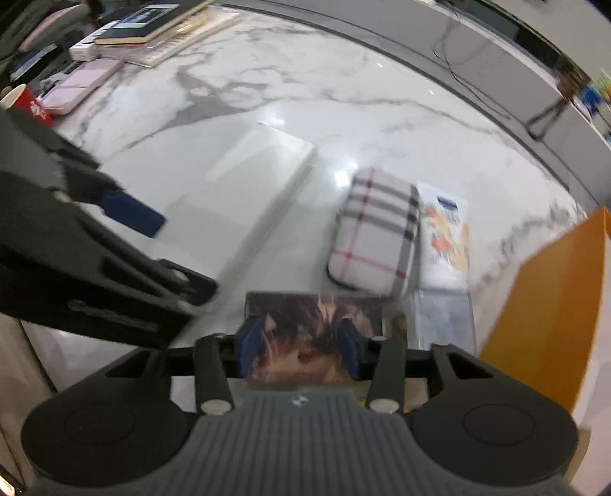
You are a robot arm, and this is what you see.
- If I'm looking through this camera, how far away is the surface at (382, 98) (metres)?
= 0.300
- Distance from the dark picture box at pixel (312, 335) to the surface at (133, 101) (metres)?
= 0.345
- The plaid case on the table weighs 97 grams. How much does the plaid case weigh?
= The plaid case weighs 97 grams.
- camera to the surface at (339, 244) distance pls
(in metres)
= 0.196
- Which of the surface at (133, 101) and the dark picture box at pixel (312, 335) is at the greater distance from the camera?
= surface at (133, 101)
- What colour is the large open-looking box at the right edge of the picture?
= The box is orange.
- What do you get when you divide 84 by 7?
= Dividing 84 by 7 gives 12.
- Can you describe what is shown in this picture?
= A black robotic gripper with blue pads is over a white marble-patterned table holding a plaid case, a white tube, a dark picture box, an orange box and other small items.
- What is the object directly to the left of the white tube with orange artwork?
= It is a rounded rectangular case with a plaid pattern.
